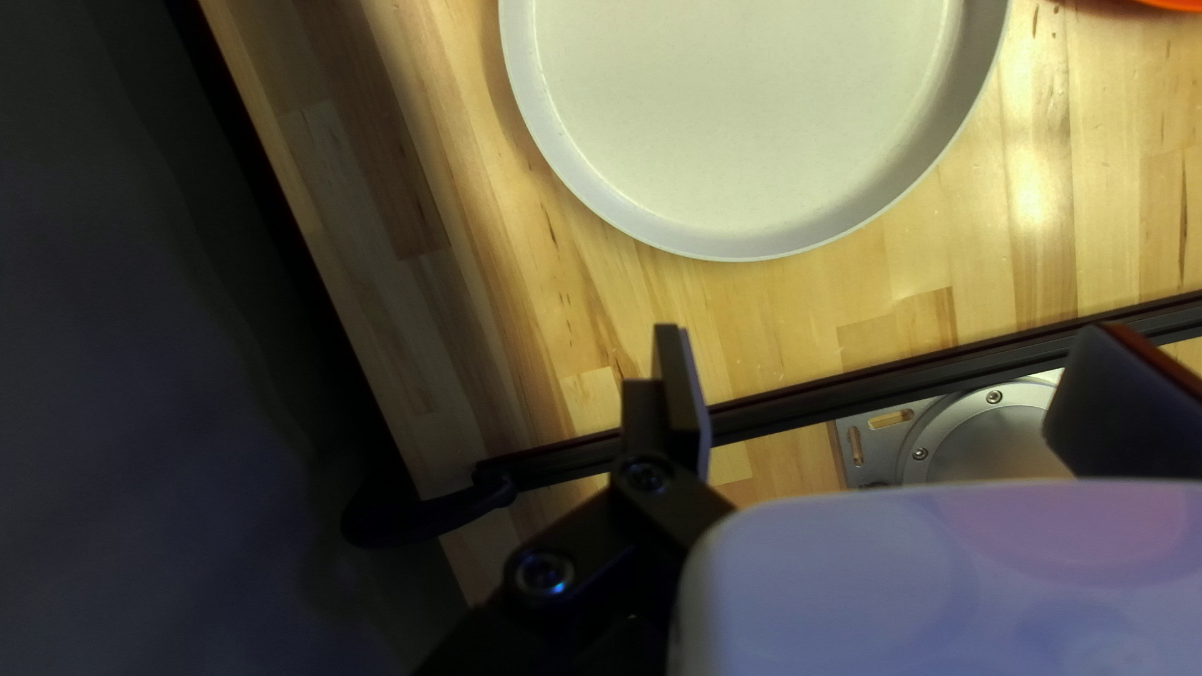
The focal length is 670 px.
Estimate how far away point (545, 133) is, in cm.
35.5
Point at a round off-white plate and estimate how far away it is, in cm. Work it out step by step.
Position in the image: (740, 121)
Opposite edges: (529, 130), (958, 130)
Size in the image = 958 - 529 = 429 px
Physical size ≈ 22.4 cm
Depth = focal length * physical size / size in the image = 670 * 22.4 / 429 = 35.0 cm
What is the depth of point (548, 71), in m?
0.353
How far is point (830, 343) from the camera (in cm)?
41.0
